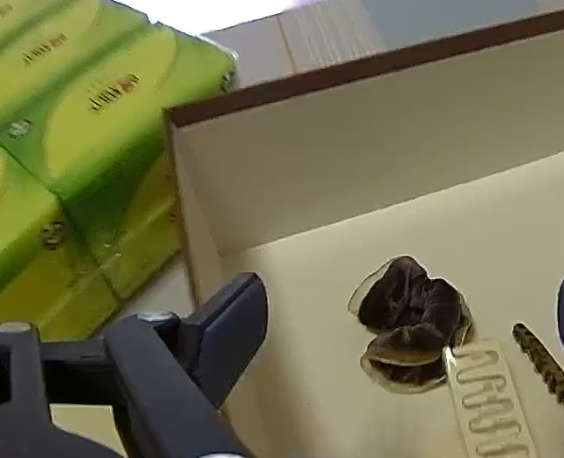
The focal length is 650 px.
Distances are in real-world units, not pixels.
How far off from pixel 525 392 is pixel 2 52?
1.232ft

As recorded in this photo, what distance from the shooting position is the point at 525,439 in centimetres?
25.2

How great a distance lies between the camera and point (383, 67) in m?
0.311

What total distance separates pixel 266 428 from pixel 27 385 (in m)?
0.247

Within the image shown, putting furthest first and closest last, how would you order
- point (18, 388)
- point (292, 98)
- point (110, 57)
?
1. point (110, 57)
2. point (292, 98)
3. point (18, 388)

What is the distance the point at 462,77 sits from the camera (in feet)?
1.062

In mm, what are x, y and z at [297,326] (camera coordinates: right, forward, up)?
(7, 354, -53)

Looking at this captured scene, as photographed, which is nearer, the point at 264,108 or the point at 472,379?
the point at 472,379

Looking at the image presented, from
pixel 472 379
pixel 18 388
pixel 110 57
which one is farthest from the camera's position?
pixel 110 57

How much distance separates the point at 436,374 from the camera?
314 mm

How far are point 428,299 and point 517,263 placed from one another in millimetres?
76

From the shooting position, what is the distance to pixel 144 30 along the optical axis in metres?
0.388

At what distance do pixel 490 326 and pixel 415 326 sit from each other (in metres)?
0.055

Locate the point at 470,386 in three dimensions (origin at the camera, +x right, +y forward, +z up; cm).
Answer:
(7.9, 27.0, -7.0)

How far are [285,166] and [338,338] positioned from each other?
96mm

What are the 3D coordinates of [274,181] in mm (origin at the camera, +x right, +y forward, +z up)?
(-4, 353, 25)

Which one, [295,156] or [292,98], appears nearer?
[292,98]

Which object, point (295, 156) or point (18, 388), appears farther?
point (295, 156)

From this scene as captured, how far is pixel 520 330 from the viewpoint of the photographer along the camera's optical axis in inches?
12.48

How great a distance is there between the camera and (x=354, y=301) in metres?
0.327

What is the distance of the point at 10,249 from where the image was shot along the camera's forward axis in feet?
0.964

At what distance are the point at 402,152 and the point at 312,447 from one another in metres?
0.168

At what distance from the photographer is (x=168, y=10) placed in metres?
1.419
